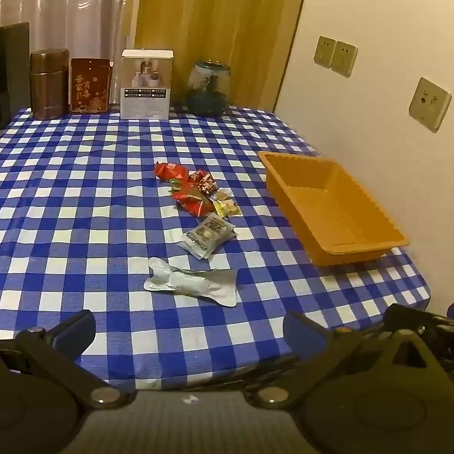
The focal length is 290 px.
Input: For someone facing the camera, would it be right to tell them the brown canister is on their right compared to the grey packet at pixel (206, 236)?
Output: yes
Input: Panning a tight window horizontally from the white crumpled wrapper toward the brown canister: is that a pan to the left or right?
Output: left
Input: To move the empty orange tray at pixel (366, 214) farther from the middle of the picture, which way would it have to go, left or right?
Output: right
